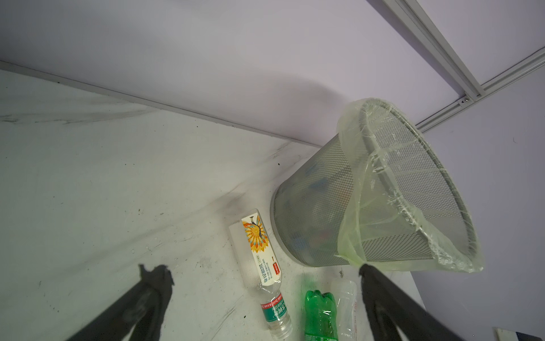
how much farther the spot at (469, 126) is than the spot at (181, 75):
21.7 cm
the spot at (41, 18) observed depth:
28.8 cm
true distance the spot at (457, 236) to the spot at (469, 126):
52.7 cm
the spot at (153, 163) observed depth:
37.2 cm
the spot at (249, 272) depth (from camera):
36.9 cm
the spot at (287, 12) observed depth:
33.9 cm
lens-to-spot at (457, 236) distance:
31.1 cm
